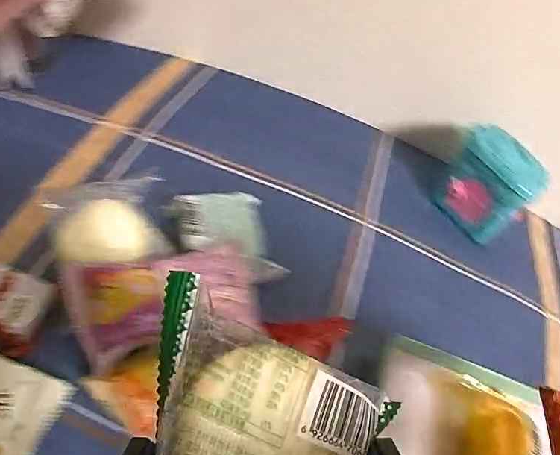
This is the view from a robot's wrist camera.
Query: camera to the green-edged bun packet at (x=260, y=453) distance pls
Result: 9.6 centimetres.
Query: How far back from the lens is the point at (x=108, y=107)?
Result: 38.9 centimetres.
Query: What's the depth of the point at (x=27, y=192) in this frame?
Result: 30.3 centimetres.
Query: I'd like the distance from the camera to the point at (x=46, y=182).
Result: 31.4 centimetres.
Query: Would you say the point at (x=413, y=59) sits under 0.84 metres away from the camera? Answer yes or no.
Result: Yes.
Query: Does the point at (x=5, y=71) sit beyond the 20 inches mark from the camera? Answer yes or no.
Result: No.
